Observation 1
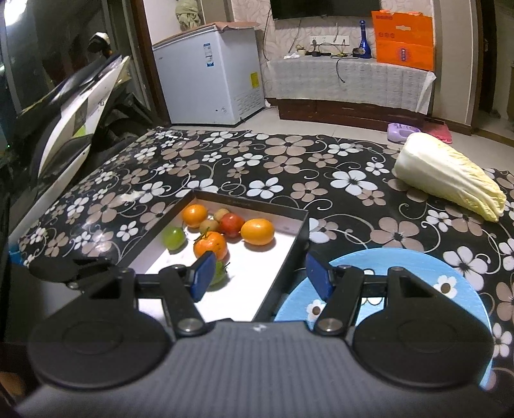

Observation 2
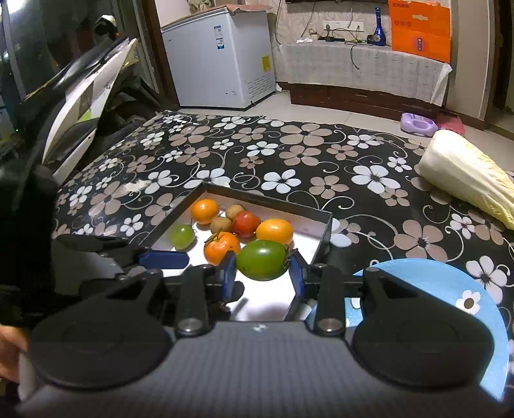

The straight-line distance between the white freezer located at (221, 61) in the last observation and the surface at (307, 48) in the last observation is 0.65m.
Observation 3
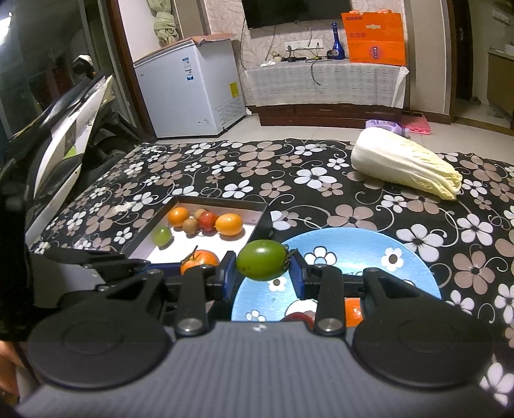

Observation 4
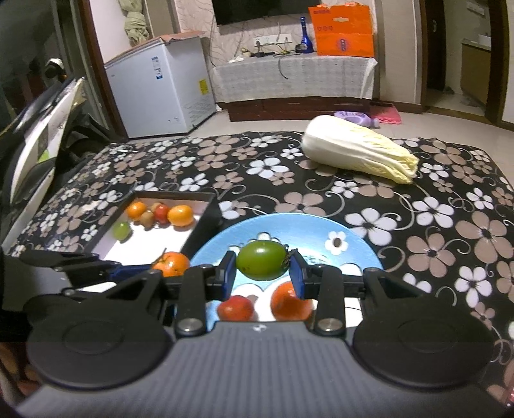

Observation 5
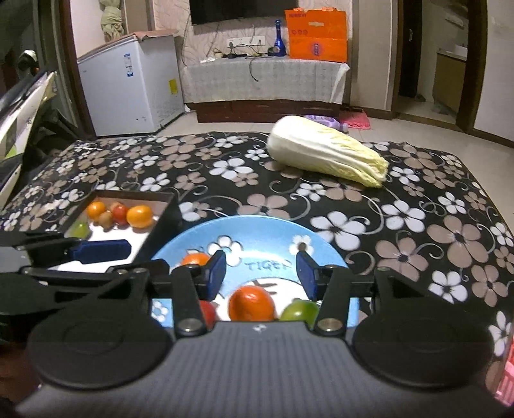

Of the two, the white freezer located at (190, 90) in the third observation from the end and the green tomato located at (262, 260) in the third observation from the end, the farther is the white freezer.
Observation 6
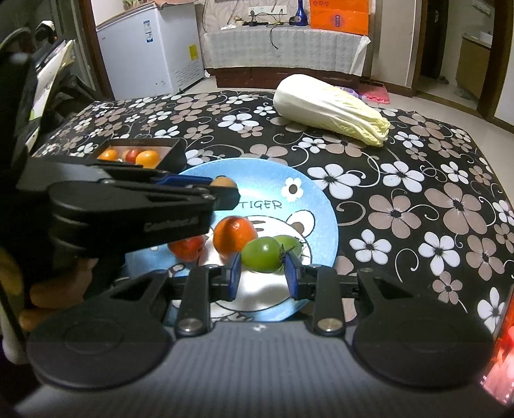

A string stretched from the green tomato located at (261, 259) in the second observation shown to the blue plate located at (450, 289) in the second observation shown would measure 0.19m.
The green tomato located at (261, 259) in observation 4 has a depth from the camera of 0.13m.
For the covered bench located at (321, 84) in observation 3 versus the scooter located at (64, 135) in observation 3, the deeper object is the covered bench.
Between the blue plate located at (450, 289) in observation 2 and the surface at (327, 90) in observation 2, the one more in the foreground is the blue plate located at (450, 289) in observation 2.
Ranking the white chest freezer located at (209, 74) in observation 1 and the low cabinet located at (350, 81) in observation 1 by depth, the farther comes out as the white chest freezer.
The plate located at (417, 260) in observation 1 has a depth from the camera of 0.19m.
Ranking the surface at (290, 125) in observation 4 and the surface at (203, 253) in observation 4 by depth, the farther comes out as the surface at (290, 125) in observation 4.
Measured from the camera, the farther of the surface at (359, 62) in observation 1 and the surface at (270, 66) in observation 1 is the surface at (270, 66) in observation 1.
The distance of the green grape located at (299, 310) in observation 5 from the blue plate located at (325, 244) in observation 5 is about 0.08m.
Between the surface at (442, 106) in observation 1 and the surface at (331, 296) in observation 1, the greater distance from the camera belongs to the surface at (442, 106) in observation 1.
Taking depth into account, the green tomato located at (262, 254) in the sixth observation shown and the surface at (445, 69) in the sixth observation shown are 3.63m apart.
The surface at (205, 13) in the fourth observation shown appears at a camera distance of 1.70m.
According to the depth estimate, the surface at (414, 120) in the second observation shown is 1.25m from the camera.
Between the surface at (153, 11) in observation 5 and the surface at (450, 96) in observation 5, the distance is 3.46m.
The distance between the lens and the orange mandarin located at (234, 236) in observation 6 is 0.20m.
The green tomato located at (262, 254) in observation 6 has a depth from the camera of 0.13m.
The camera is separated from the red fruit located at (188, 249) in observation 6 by 0.20m.
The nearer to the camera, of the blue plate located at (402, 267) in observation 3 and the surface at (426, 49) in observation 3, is the blue plate located at (402, 267) in observation 3.
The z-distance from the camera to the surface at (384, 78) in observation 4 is 1.63m.
